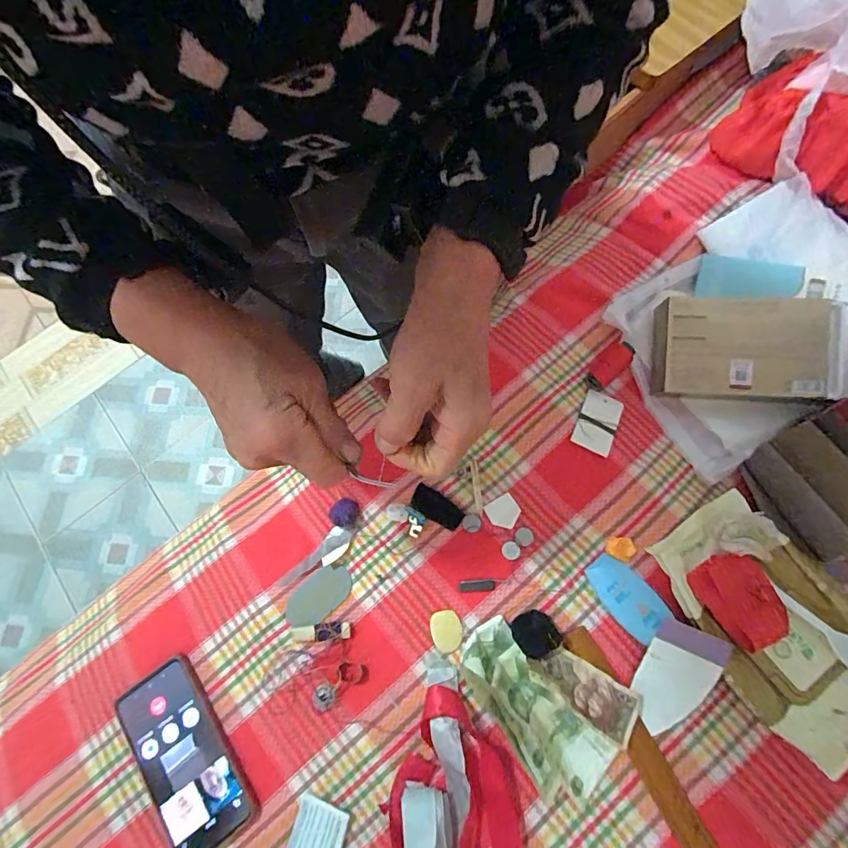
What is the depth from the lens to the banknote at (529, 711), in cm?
40.4
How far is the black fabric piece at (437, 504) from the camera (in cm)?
47.1
